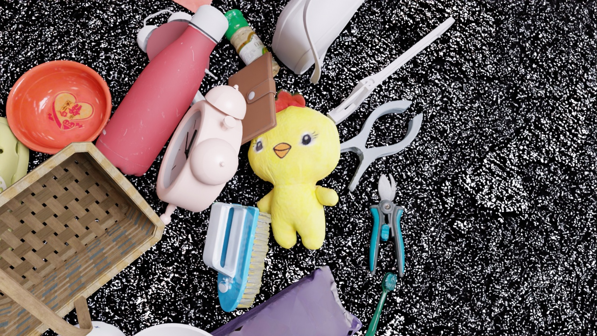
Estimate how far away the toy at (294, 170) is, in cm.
57.4
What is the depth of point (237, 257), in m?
0.52
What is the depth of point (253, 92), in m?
0.58
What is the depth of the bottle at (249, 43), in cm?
63.3
